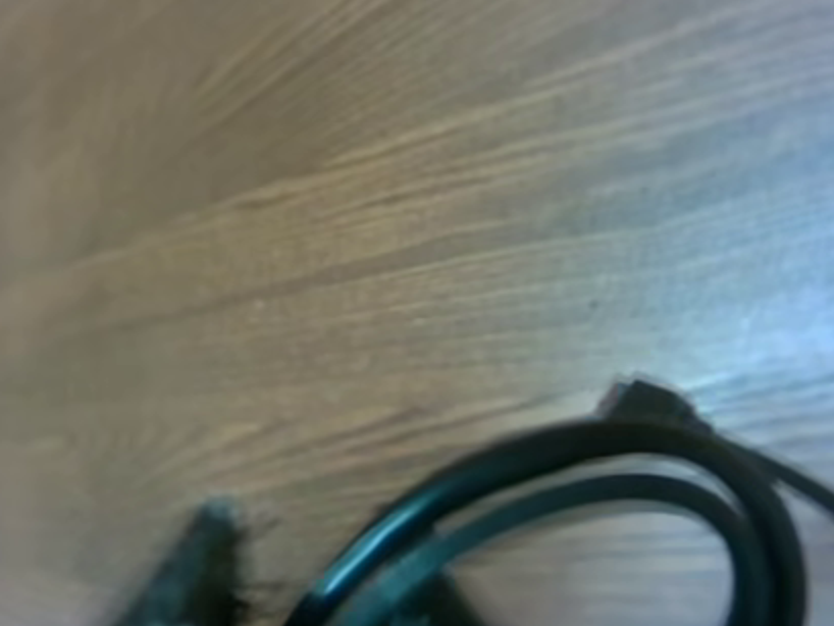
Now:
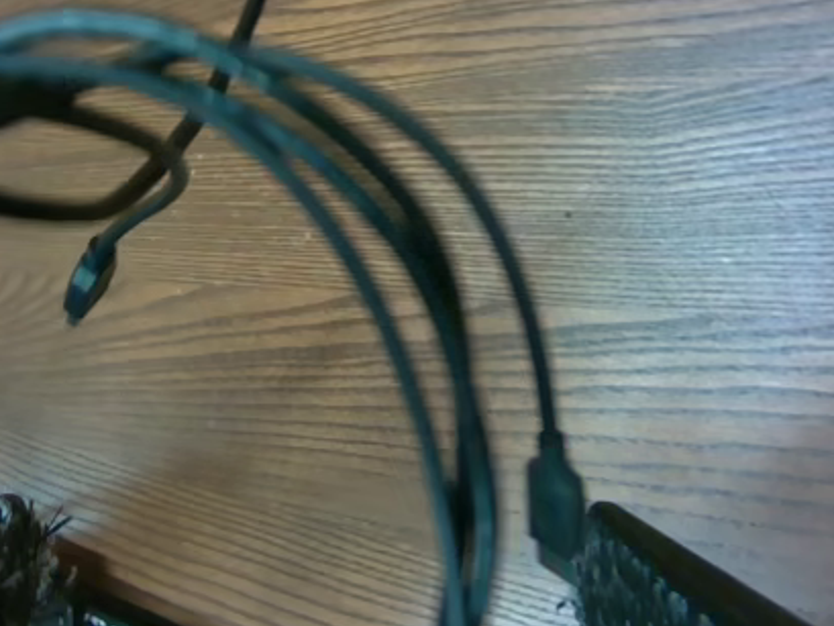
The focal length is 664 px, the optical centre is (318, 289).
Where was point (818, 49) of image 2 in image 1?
[777, 132]
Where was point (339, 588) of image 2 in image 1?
out of view
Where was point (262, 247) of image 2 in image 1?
[323, 376]
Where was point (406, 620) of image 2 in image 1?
out of view
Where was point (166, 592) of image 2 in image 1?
out of view
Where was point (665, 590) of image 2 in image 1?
on the gripper
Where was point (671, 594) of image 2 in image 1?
on the gripper
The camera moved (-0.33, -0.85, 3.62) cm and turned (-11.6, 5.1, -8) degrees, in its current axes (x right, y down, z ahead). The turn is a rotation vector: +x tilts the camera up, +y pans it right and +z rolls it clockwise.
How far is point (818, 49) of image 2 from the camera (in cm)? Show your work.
Match in image 1: (777, 132)
Lens distortion: small
Corrected for the turn = (777, 132) rotated by (11.6, -5.1, 8) degrees = (745, 59)
Disparity in x = 745 - 818 = -73 px
Pixels from centre = 745 - 318 = 427 px
Depth = (focal length * move right - pixels from centre * move ahead) / disparity = (664 * (-0.33) - 427 * 3.62) / (-73) = (-219.12 - 1545.74) / (-73) = -1764.86 / (-73) = 24.2 cm
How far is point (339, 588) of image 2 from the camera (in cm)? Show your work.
Match in image 1: out of view, so can't triangulate
Depth by eye ≈ 33.7 cm
